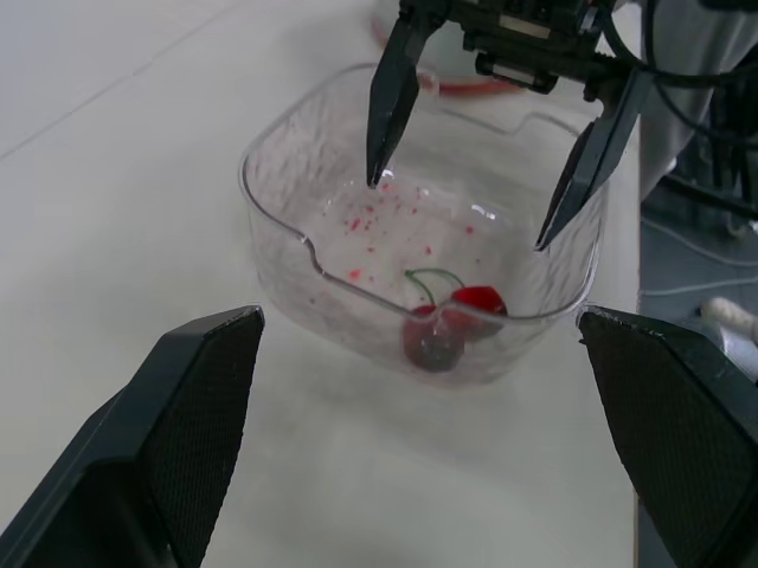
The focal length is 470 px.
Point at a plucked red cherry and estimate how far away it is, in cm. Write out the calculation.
Position in the image: (432, 343)
Opposite edges: (403, 345), (463, 345)
Size in pixels = 463 - 403 = 60 px
True size ≈ 2.9 cm
Distance = focal length · true size / size in pixels = 470 · 2.9 / 60 = 22.7 cm
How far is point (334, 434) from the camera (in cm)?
19.7
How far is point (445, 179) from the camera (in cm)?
31.4
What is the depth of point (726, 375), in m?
0.067
